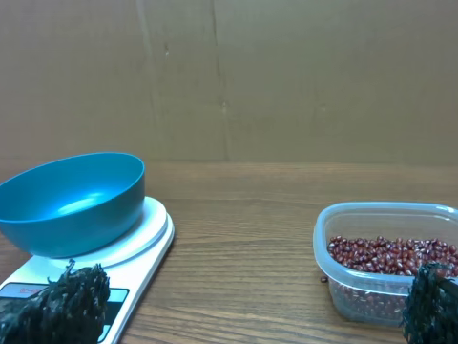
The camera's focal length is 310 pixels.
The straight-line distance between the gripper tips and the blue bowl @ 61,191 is 42 centimetres.
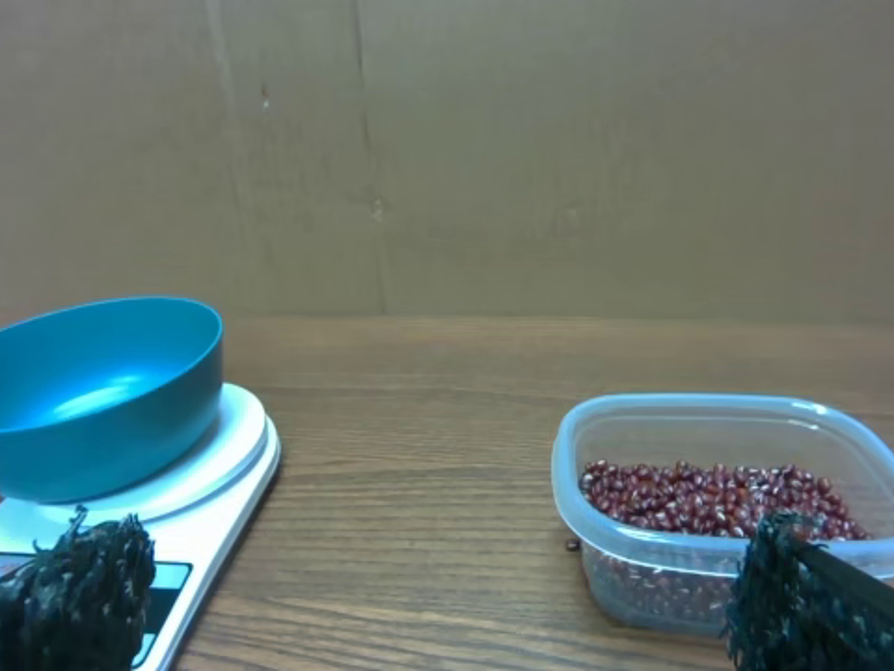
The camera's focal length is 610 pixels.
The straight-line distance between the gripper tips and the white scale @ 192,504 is 30 centimetres.
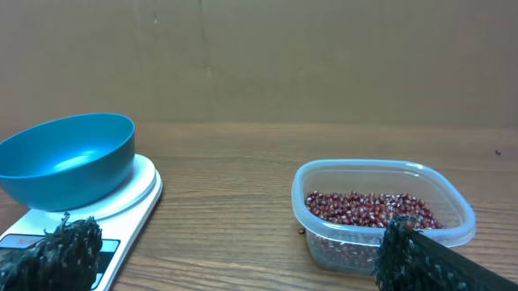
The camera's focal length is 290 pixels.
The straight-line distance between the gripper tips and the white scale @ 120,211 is 30 centimetres.
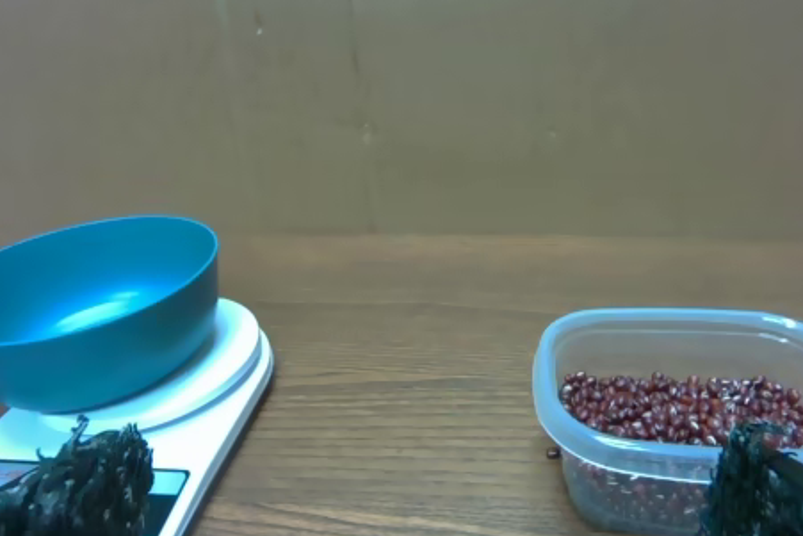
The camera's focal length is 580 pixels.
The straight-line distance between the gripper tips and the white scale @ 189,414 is 30 centimetres.
